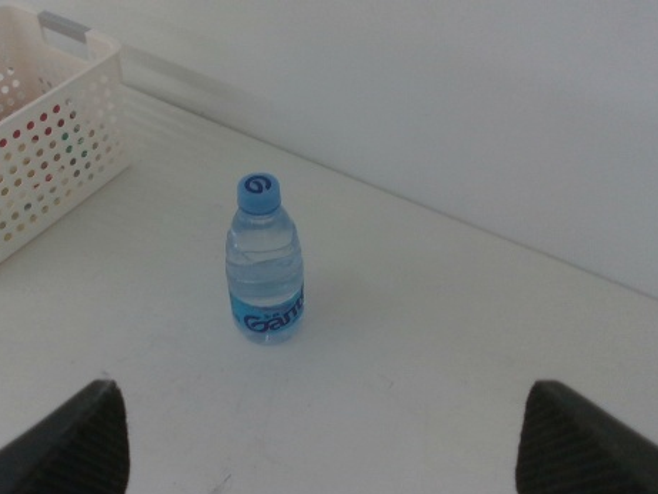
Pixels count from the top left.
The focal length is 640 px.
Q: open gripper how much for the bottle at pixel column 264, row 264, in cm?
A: Approx. 5.9 cm.
